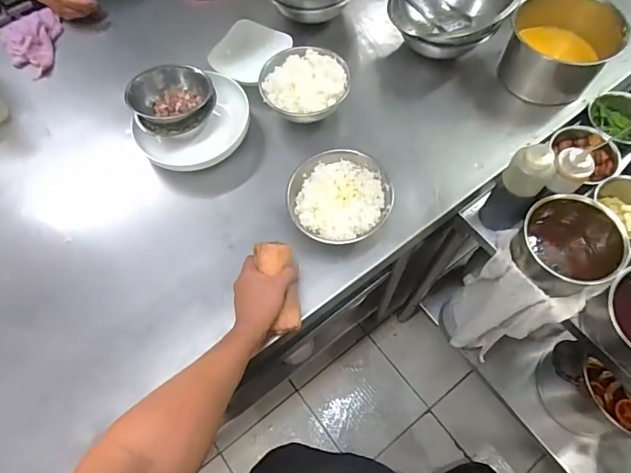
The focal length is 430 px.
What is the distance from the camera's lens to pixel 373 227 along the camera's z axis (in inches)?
27.81

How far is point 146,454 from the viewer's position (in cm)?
36.1

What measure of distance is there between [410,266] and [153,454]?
3.094 ft

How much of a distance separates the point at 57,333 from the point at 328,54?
0.694m

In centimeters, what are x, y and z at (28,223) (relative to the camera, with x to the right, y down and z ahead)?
(-53.2, -2.4, 78.9)

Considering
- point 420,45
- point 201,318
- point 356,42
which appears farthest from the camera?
point 356,42

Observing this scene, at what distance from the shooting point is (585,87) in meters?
0.837

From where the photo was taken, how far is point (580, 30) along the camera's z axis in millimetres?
826

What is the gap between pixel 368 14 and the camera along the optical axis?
0.931m

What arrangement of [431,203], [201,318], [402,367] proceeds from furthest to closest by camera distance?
[402,367], [431,203], [201,318]

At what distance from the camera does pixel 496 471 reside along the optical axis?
1.348 metres

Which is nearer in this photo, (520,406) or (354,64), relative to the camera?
(354,64)

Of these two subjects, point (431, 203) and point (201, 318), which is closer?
point (201, 318)

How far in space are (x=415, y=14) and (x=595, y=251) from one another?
0.584 m

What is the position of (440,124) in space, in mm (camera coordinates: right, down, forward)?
(247, -222, 861)

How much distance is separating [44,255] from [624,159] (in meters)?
1.064

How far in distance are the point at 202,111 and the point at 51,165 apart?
1.091 feet

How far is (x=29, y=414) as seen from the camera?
667 millimetres

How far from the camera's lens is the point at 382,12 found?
3.024 feet

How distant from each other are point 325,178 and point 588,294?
49.4cm

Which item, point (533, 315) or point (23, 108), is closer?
point (533, 315)

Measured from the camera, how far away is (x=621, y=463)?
116.1 cm

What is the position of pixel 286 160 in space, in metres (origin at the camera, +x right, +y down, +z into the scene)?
(-0.057, -0.148, 0.841)
